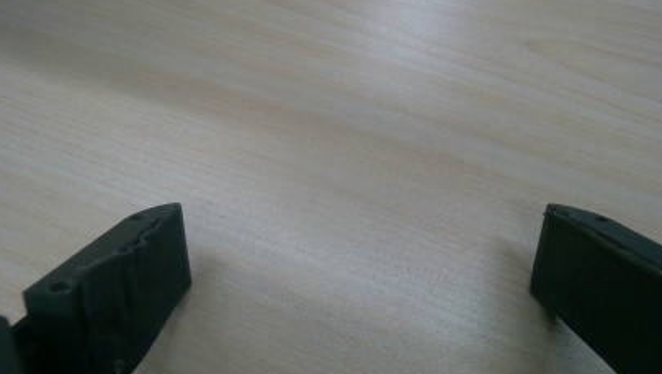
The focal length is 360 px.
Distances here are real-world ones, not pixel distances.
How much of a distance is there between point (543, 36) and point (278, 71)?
0.108 metres

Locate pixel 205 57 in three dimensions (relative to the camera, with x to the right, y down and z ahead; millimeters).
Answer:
(-49, -50, 137)

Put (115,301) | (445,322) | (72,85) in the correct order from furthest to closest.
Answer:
(72,85) > (445,322) > (115,301)

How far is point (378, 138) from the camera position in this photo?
122 mm

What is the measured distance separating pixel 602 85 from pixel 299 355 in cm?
14.3

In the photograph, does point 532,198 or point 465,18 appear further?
point 465,18

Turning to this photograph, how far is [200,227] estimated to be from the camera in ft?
0.351

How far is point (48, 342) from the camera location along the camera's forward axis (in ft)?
0.167

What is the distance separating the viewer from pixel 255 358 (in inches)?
3.62

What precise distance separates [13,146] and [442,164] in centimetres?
14.4

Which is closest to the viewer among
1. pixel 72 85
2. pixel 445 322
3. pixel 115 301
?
pixel 115 301

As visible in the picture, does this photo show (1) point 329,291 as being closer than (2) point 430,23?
Yes

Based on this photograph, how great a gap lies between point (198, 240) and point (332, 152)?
0.051 metres

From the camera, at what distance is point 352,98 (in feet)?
0.423

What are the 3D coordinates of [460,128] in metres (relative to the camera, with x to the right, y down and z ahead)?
(0.045, -0.020, 0.124)

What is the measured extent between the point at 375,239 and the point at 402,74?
0.066 meters

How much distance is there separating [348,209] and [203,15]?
105mm

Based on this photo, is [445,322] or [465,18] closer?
[445,322]

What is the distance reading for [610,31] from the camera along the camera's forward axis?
14.6 cm

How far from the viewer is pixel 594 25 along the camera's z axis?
0.148m

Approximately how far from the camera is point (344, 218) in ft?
0.358

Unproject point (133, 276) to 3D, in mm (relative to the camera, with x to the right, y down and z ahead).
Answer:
(-36, 16, 63)

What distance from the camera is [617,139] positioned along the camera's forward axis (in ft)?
0.404
